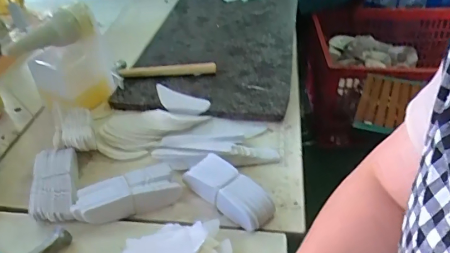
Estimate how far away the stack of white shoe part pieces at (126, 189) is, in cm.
66.1
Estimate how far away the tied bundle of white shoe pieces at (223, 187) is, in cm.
67.1
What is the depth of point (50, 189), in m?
0.661
